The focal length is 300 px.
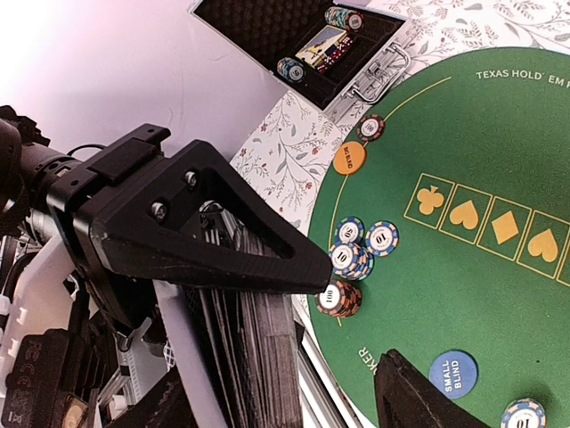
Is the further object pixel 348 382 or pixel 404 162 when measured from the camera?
pixel 404 162

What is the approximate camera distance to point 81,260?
10.3 cm

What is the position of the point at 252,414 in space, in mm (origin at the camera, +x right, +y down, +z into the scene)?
(-10, 63, 80)

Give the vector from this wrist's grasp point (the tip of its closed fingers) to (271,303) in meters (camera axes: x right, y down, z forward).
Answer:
(-0.006, -0.022, 0.004)

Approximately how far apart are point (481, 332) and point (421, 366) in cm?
6.8

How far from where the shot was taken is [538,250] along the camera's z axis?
214 mm

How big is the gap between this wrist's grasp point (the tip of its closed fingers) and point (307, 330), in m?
0.285

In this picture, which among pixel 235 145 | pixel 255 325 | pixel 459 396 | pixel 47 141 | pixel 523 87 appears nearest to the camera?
pixel 255 325

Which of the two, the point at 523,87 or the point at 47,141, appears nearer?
the point at 47,141

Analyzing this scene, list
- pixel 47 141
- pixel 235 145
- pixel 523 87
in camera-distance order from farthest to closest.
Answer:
pixel 235 145 > pixel 523 87 > pixel 47 141

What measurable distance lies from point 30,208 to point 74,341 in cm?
8.5

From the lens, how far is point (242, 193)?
0.119 m

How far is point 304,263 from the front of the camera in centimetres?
10.5

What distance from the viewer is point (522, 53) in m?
0.263

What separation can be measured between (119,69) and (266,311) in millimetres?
544

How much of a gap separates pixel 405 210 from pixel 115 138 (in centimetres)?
53.6

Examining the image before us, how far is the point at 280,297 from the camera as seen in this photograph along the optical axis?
10.0 centimetres

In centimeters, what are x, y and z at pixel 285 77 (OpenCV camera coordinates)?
(-0.1, -24.7, 51.8)

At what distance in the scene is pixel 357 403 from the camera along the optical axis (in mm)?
281

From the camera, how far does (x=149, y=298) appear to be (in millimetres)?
128

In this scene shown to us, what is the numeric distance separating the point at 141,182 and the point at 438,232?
287 mm

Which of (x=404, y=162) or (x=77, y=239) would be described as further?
(x=404, y=162)

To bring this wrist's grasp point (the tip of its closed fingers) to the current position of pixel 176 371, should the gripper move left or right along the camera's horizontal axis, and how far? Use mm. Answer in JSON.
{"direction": "left", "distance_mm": 34}

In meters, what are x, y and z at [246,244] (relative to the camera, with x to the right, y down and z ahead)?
(-0.015, 0.012, 0.117)

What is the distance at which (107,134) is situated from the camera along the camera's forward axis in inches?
20.22

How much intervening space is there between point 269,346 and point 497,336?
0.814 feet

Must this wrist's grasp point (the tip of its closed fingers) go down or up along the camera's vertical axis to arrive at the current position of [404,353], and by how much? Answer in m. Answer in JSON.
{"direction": "down", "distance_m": 0.092}
